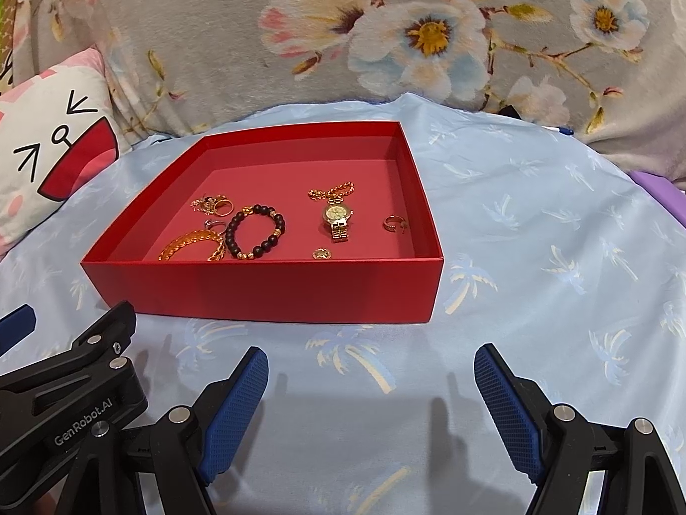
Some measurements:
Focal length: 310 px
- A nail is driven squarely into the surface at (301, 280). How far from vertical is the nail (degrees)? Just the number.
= 88
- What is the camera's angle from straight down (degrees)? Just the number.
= 50
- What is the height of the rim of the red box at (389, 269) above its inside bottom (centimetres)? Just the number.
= 4.7
